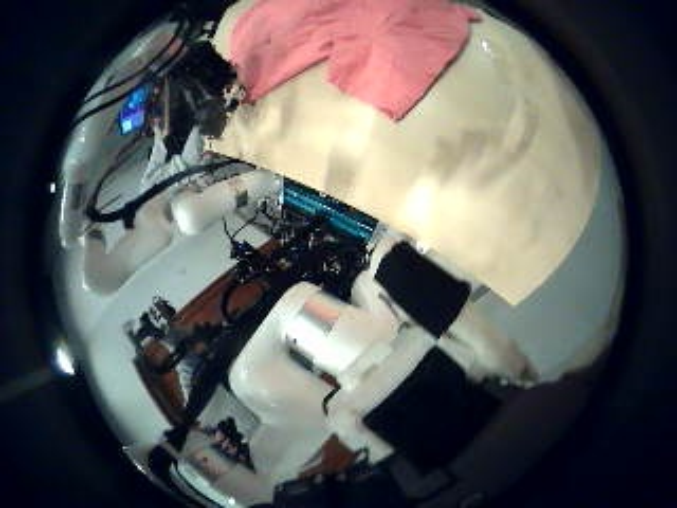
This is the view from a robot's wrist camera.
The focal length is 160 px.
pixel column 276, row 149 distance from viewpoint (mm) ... 366
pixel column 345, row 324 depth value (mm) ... 178
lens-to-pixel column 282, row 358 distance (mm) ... 174
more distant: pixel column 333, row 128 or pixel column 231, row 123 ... pixel column 231, row 123
